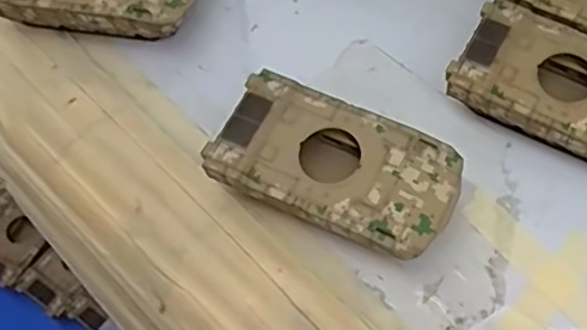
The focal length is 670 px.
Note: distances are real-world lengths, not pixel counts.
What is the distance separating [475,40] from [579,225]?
0.295 ft

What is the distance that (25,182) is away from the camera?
0.314 meters

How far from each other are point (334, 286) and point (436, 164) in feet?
0.208

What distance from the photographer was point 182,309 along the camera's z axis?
0.269 metres

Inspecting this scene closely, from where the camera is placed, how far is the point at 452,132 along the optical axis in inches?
11.33

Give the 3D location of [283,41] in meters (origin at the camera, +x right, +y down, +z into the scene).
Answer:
(-0.003, -0.059, 0.324)

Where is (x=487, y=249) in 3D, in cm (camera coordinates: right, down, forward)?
(7.9, 3.4, 26.5)

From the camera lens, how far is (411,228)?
0.828 ft

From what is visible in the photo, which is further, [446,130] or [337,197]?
[446,130]

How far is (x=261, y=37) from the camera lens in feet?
1.073

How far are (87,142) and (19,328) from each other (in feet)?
2.151

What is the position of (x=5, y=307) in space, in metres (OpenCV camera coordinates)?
(-0.333, 0.169, 0.865)

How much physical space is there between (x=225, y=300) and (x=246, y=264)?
16mm

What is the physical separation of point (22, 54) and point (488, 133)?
0.221 metres

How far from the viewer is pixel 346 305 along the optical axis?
0.861 feet

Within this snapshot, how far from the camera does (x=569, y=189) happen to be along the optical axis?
27.0cm

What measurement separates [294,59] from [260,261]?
100mm

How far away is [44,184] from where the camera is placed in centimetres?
30.9

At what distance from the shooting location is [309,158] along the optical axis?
0.884ft
